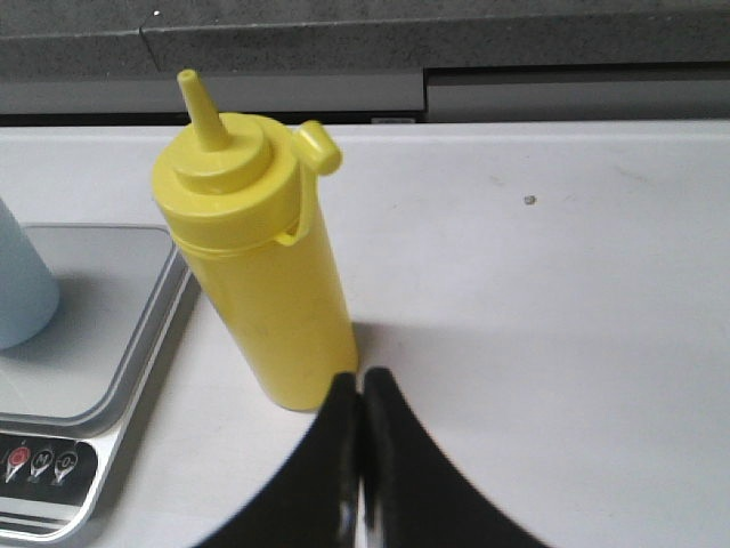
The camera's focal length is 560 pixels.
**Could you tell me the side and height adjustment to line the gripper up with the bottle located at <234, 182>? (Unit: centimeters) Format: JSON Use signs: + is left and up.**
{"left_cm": 4.9, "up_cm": 2.6}

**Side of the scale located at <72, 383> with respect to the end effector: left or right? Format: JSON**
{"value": "left"}

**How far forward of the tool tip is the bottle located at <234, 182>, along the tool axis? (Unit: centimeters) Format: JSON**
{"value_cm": 10.1}

